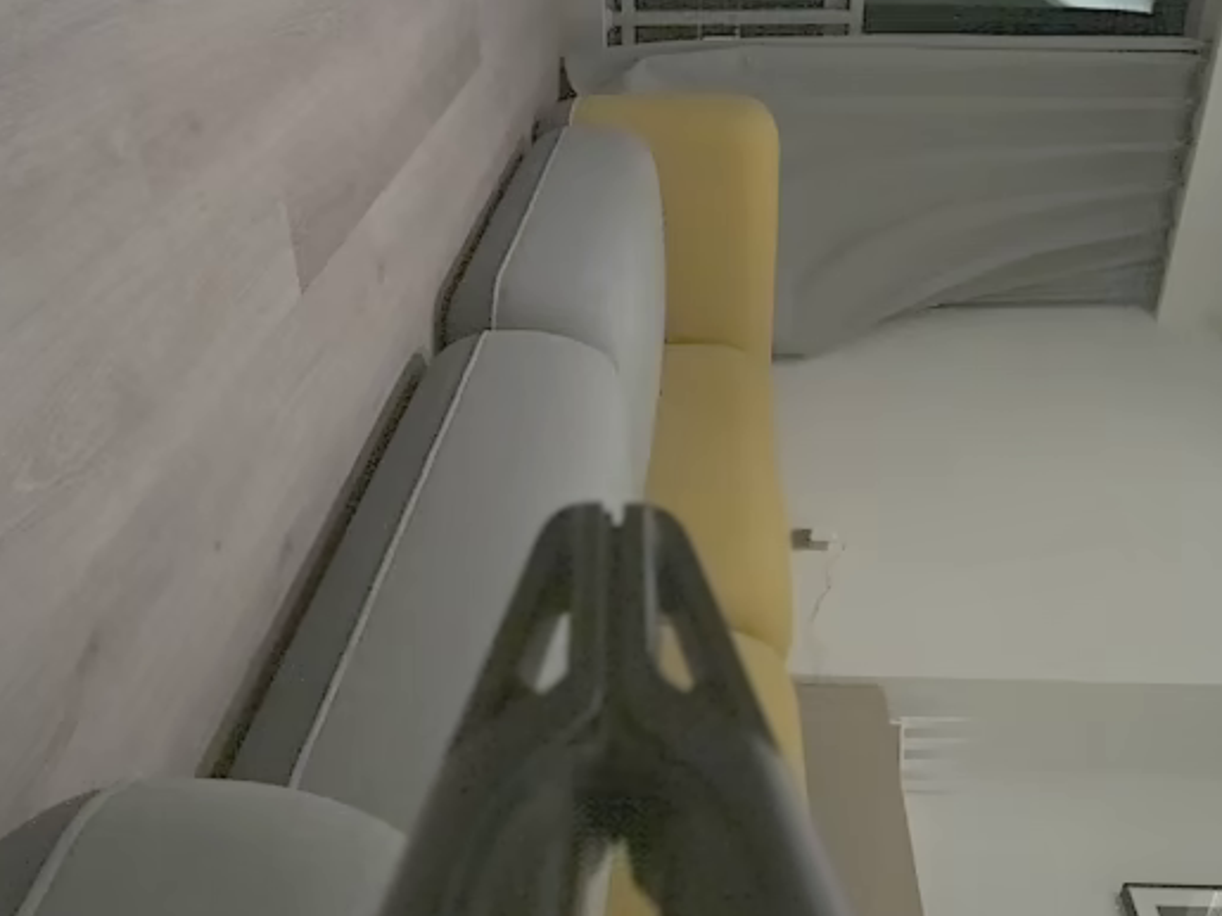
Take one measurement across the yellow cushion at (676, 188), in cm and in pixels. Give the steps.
Actual size ~ 64.2 cm
Edge pixels: (676, 96), (676, 340)
Size in pixels = 340 - 96 = 244 px
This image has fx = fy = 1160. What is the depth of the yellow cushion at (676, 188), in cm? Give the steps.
Depth = focal length * actual size / size in pixels = 1160 * 64.2 / 244 = 305.2 cm
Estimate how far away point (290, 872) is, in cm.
67.6
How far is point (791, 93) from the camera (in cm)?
371.2
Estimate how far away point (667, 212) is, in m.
3.04
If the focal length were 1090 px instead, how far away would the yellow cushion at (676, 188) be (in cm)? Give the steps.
Depth = focal length * actual size / size in pixels = 1090 * 64.2 / 244 = 286.8 cm
